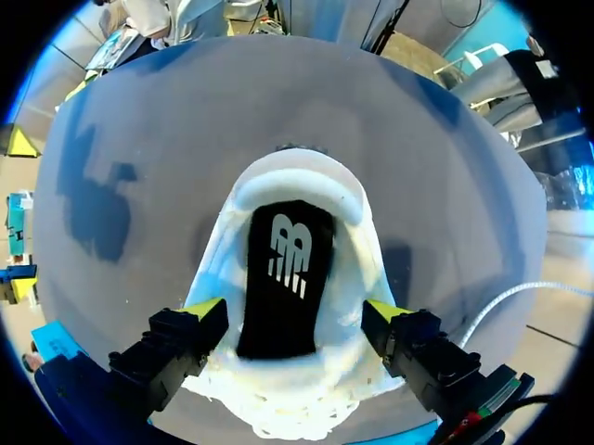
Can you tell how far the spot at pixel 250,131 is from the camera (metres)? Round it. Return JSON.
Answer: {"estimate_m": 0.18}
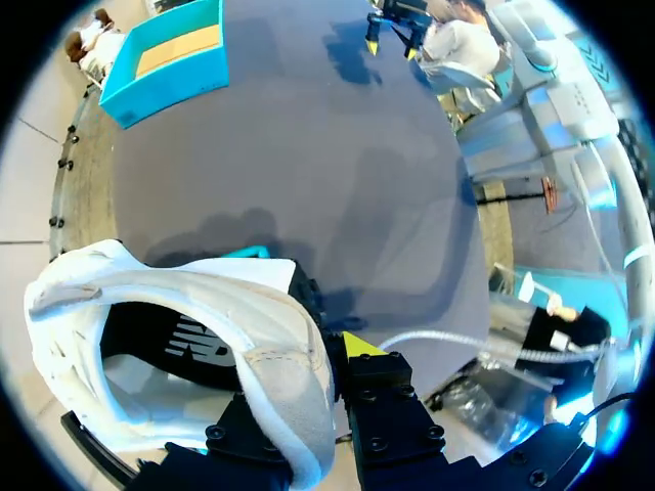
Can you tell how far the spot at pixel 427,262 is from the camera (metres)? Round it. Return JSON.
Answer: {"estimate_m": 0.51}
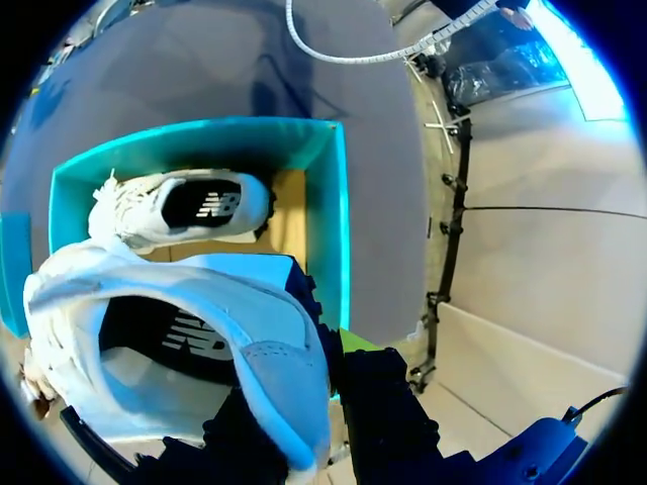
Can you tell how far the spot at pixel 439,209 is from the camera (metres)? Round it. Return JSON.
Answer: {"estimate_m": 1.36}
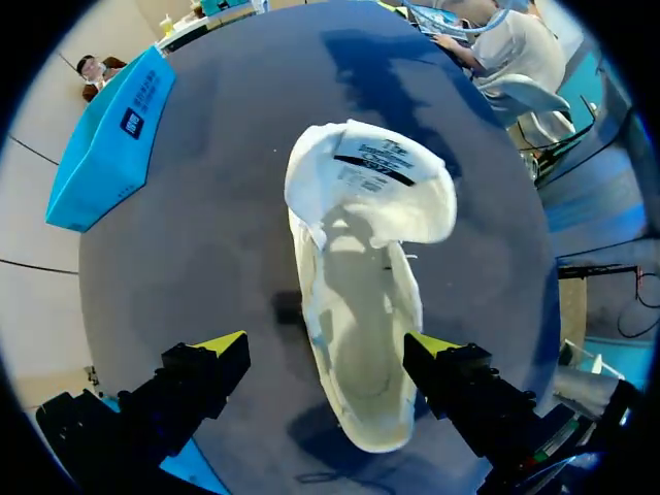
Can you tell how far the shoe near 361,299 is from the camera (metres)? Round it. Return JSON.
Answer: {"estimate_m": 0.22}
